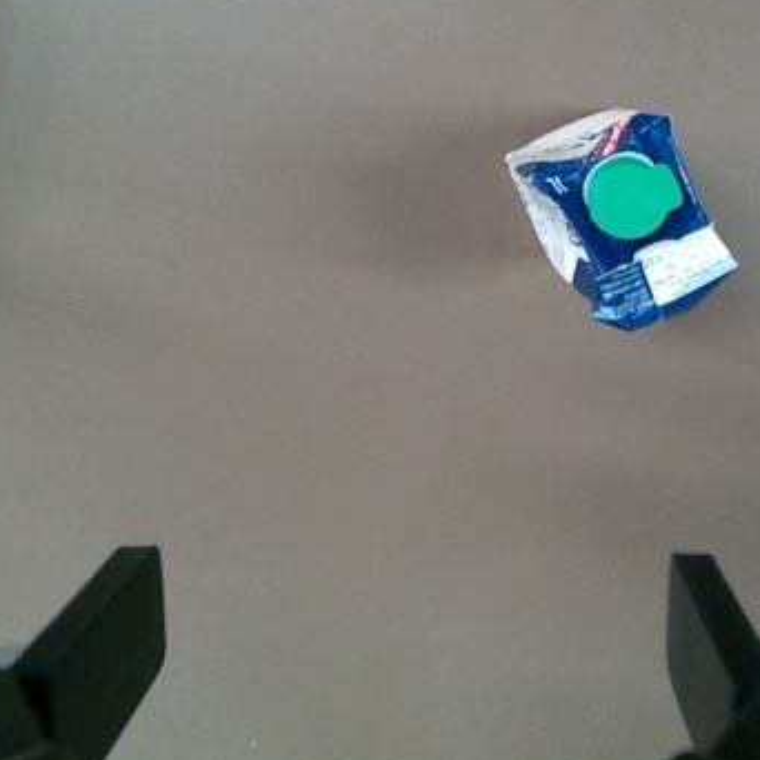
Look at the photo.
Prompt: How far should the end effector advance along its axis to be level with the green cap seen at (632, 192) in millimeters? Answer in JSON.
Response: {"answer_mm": 184}

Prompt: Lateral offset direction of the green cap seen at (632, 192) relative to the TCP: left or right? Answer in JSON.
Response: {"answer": "right"}

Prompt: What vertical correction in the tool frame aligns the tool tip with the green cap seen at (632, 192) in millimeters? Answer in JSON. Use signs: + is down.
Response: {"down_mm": -66}

